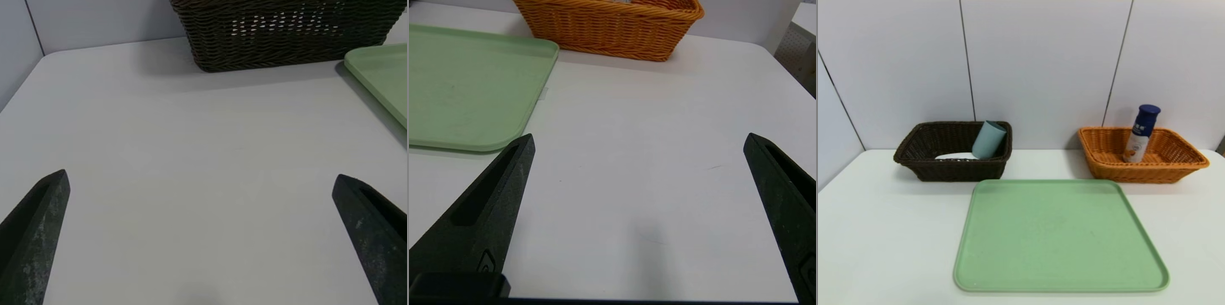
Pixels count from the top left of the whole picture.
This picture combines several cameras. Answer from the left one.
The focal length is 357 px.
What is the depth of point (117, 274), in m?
0.23
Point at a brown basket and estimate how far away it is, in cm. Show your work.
Pixel: (289, 43)
Endpoints: (186, 33), (388, 33)
Apparent size = 388 - 186 = 202 px
True size: about 24.3 cm
Distance from the camera = focal length * true size / apparent size = 357 * 24.3 / 202 = 42.9 cm
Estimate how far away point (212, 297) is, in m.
0.21
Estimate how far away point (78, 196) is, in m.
0.30
